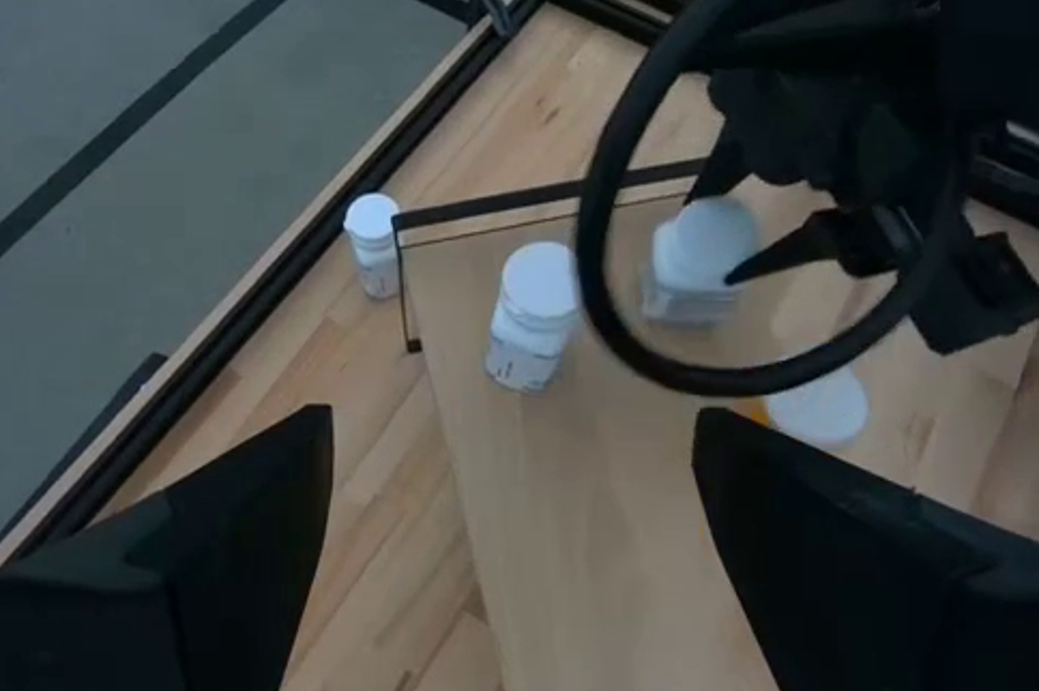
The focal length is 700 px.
the white bottle at <537, 303> est. width - 4 cm
the white bottle at <537, 303> depth estimate - 31 cm
d(the white cap at <818, 413>, the white bottle at <537, 303>) - 13 cm
the white cap at <818, 413> distance from viewpoint - 30 cm
